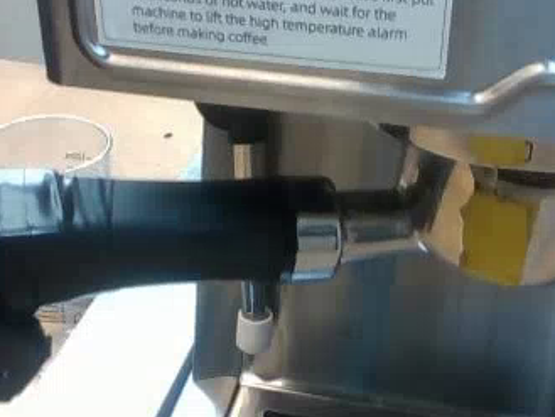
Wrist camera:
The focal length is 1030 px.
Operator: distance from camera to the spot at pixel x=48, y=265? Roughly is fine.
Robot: 23cm.
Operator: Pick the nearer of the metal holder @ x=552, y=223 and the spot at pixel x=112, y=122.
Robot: The metal holder @ x=552, y=223.
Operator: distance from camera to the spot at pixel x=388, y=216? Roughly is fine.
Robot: 26cm.
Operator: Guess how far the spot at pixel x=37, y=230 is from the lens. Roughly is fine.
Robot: 23cm.
